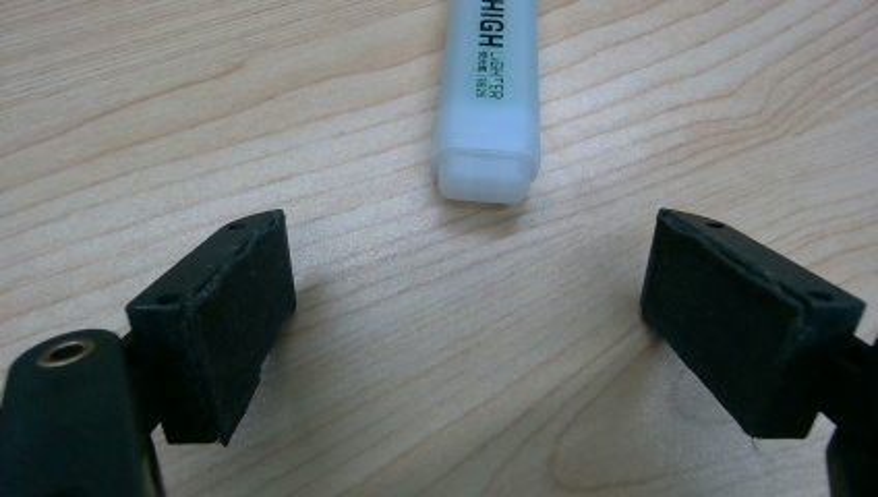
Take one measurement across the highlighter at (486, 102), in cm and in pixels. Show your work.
True span ~ 2.4 cm
Opposite edges: (440, 102), (537, 102)
Apparent span = 537 - 440 = 97 px
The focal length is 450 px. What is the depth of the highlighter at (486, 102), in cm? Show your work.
Distance = focal length * true span / apparent span = 450 * 2.4 / 97 = 11.1 cm
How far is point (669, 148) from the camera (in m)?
0.122
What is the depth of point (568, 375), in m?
0.097
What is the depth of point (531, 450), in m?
0.091
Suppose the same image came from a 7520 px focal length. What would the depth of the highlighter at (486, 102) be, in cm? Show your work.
Distance = focal length * true span / apparent span = 7520 * 2.4 / 97 = 186.1 cm
